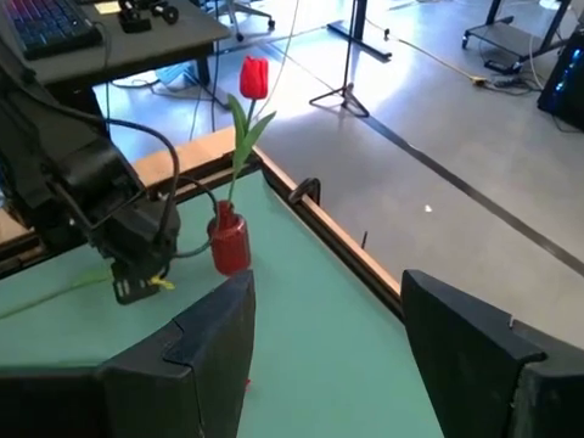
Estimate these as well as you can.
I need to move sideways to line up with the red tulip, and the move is 59mm left.
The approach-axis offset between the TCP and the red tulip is 366mm.
